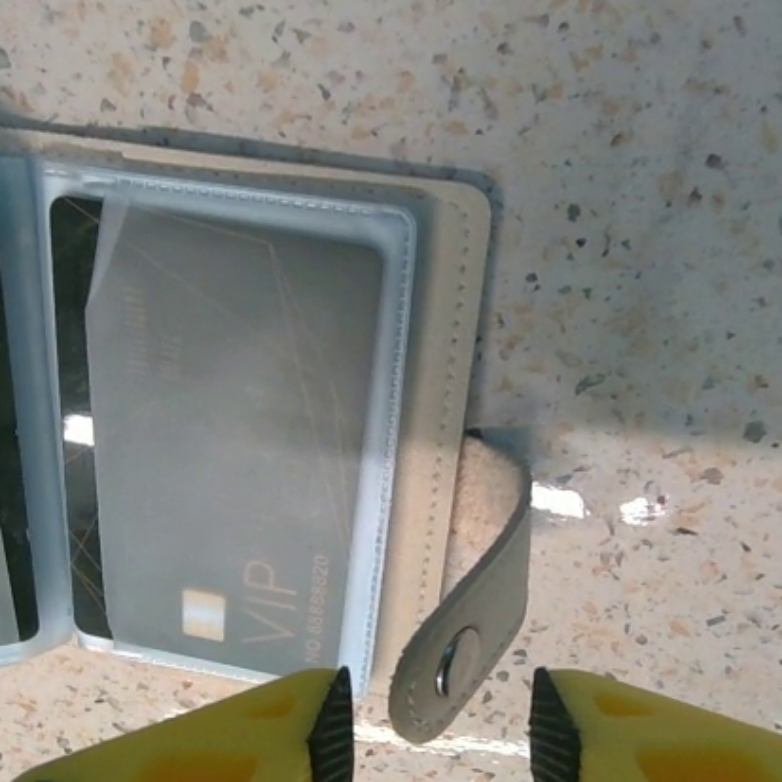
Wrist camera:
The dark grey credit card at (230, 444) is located 66 mm from the end effector's fingertips.
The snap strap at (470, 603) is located 14 mm from the end effector's fingertips.
